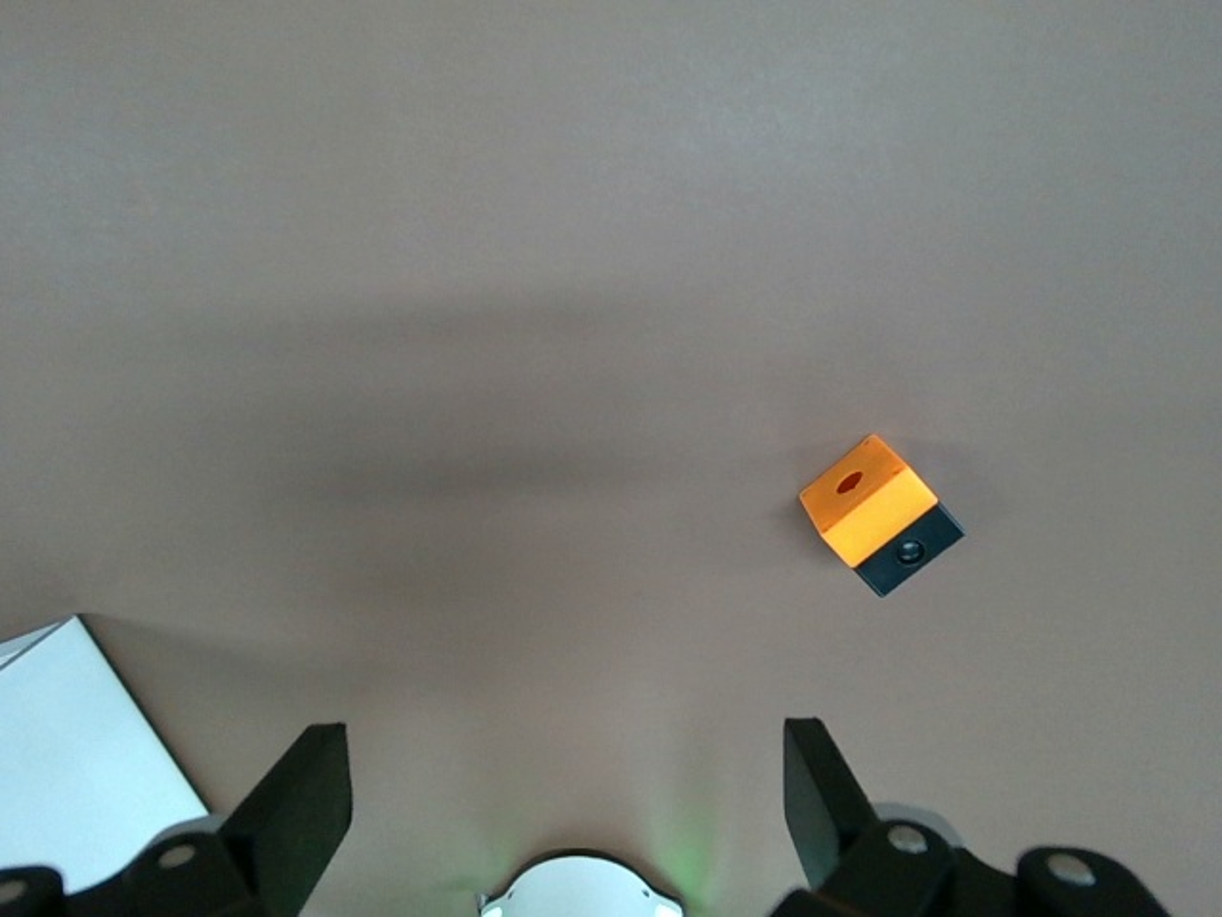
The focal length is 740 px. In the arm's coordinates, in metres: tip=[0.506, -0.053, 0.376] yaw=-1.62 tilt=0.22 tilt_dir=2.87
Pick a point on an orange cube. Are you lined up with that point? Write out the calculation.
Orange cube: at (875, 507)
Going straight down, the gripper lands at: (620, 373)
Error right in the picture ≈ 0.167 m
Error up in the picture ≈ -0.072 m
Picture right, in the arm's axes = (cos(yaw), sin(yaw)) = (cos(-1.62), sin(-1.62)) = (-0.049, -0.999)
Picture up, in the arm's axes = (-sin(yaw), cos(yaw)) = (0.999, -0.049)
Move = error right · picture right + error up · picture up = 0.167 · (-0.049, -0.999) + (-0.072) · (0.999, -0.049) = (-0.080, -0.163) m
New position = tip + move = (0.506, -0.053) + (-0.080, -0.163) = (0.426, -0.216) m
Distance to move = √((-0.080)² + (-0.163)²) = 0.182 m
Lined up (within 0.02 m)? 0.182 ≥ 0.02, so no
